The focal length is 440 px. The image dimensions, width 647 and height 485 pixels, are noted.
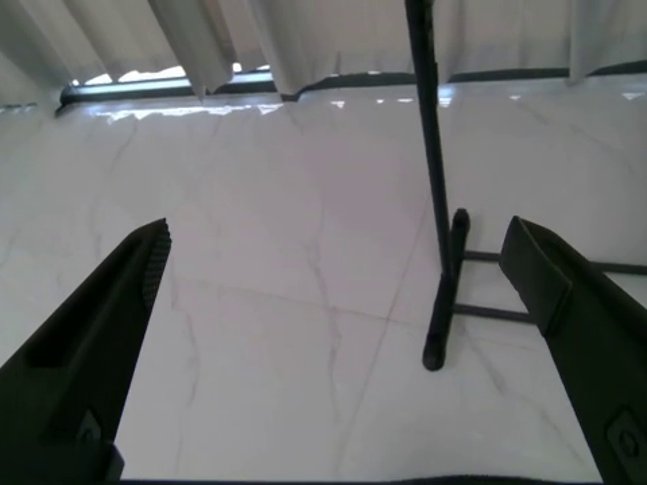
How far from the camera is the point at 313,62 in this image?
1588mm

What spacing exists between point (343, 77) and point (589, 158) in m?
0.848

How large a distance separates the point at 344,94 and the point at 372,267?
790mm

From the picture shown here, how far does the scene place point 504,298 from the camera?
918 millimetres

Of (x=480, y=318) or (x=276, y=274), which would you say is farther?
(x=276, y=274)

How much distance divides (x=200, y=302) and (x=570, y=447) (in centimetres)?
83.8

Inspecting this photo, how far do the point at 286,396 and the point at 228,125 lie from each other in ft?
3.649

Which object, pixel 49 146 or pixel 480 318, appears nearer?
pixel 480 318

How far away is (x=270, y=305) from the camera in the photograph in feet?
3.476

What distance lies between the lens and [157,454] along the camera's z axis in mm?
880

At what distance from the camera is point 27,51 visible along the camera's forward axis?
2017mm

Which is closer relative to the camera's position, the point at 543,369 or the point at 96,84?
the point at 543,369

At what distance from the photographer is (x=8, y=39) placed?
1.962 metres

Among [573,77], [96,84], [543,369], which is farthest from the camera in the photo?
[96,84]

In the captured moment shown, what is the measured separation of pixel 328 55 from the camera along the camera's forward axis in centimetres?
156.7

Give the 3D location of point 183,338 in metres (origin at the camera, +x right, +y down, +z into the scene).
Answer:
(-0.342, 0.236, 1.056)

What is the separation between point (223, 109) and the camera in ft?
5.708

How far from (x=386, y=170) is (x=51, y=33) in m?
1.726

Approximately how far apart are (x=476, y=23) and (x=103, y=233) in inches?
52.95

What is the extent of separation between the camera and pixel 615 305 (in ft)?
0.524

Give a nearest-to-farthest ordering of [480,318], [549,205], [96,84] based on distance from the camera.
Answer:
[480,318], [549,205], [96,84]

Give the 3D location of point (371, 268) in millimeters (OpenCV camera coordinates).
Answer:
(113, 63, 1059)

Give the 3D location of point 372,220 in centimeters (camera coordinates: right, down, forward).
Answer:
(12.7, -5.8, 116.1)
